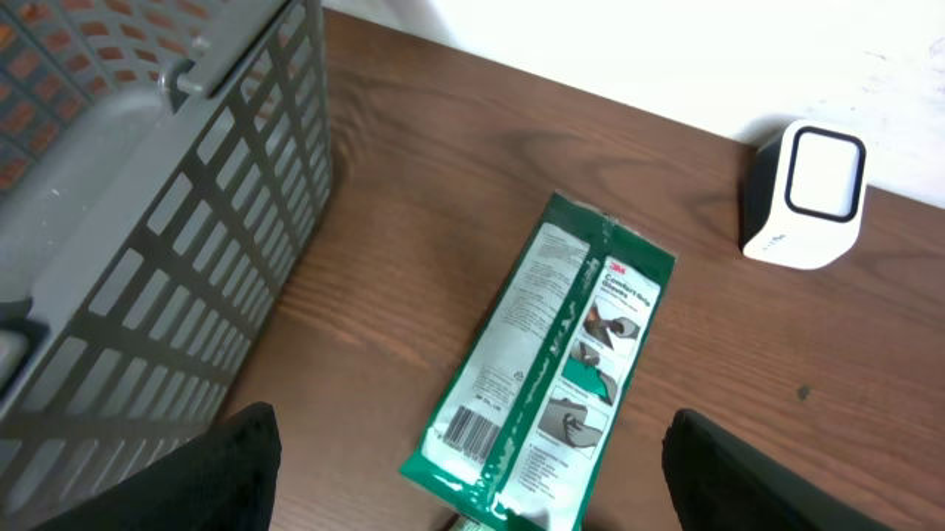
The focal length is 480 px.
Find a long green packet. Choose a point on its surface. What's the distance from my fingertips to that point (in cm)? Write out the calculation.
Where the fingertips would meet: pixel (471, 435), depth ≈ 9.5 cm
Long green packet: pixel (507, 456), depth ≈ 36.1 cm
Ahead = object depth − fingertip depth = 36.1 − 9.5 = 26.6 cm
Right of the fingertips ≈ 2.4 cm
Down from the fingertips ≈ 11.0 cm
Total distance = √(ahead² + right² + down²) = √(26.6² + 2.4² + 11.0²) = 28.9 cm
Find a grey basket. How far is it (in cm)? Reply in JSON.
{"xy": [152, 286], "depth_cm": 20.0}
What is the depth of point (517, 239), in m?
0.47
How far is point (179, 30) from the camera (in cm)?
37.7
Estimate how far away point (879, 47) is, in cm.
41.1
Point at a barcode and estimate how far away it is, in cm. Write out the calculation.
Pixel: (470, 435)
Edge pixels: (450, 422), (491, 445)
Apparent size = √((491 − 450)² + (445 − 422)²) = 47 px
True size ≈ 3.6 cm
Depth = focal length × true size ÷ apparent size = 480 × 3.6 ÷ 47 = 36.8 cm
